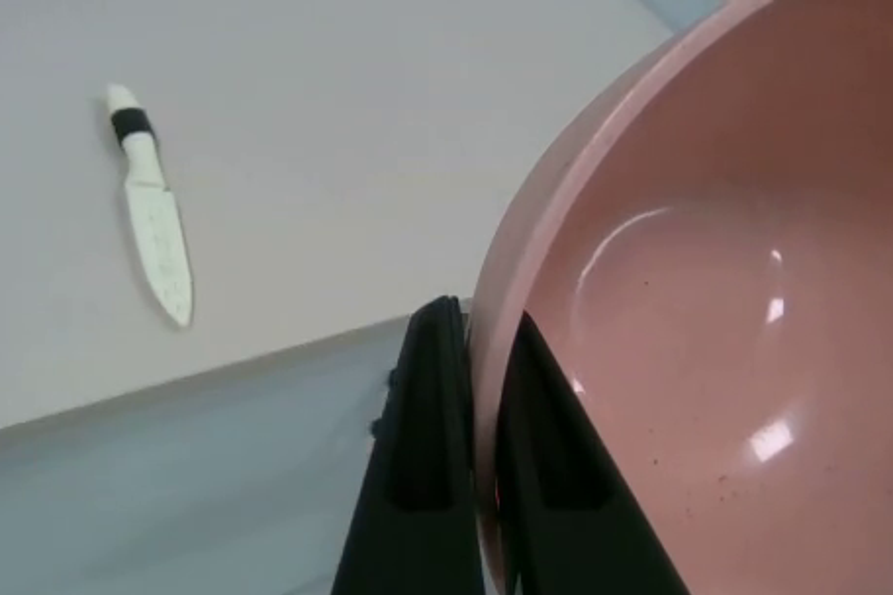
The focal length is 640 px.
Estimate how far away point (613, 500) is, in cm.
7.9
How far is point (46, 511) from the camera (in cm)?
39.1
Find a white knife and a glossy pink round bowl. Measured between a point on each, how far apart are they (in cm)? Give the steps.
White knife: at (151, 204), depth ≈ 37.9 cm
Glossy pink round bowl: at (770, 257), depth ≈ 15.7 cm
Offset in the image plane ≈ 25.9 cm
Depth offset = 37.9 − 15.7 = 22.2 cm
Distance = √(offset in the image plane² + depth offset²) = √(25.9² + 22.2²) = 34.1 cm
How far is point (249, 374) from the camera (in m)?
0.351
